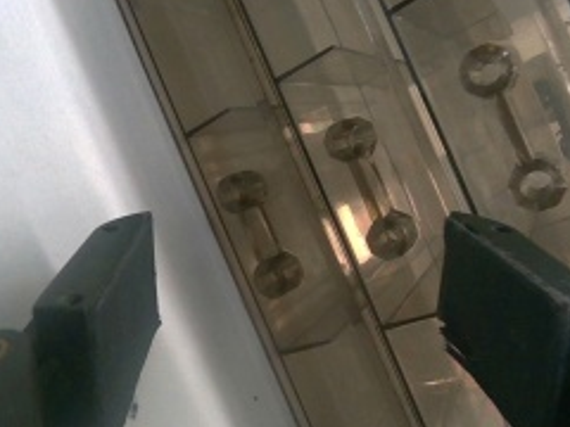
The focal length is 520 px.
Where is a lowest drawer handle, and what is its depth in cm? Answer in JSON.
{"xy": [241, 190], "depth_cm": 14.7}
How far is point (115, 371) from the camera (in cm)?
7.1
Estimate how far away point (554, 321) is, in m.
0.067
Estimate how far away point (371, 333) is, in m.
0.138
